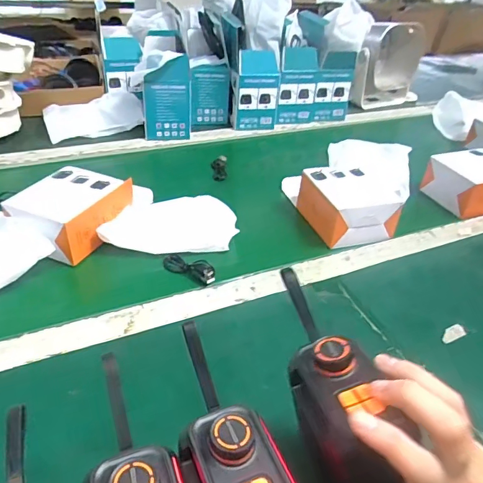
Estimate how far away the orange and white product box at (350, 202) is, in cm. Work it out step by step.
Edges: (296, 203), (404, 203)
Real size: about 15.2 cm
Apparent size = 404 - 296 = 108 px
Focal length: about 440 px
Distance from the camera = focal length * real size / apparent size = 440 * 15.2 / 108 = 61.9 cm
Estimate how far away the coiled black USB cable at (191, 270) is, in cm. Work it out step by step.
Edges: (164, 257), (215, 280)
Real size: about 6.7 cm
Apparent size = sqrt((215 - 164)^2 + (280 - 257)^2) = 56 px
Distance from the camera = focal length * real size / apparent size = 440 * 6.7 / 56 = 52.6 cm
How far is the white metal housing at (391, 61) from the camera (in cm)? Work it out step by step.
Edges: (387, 22), (387, 106)
Real size: about 20.3 cm
Apparent size = 106 - 22 = 84 px
Distance from the camera = focal length * real size / apparent size = 440 * 20.3 / 84 = 106.3 cm
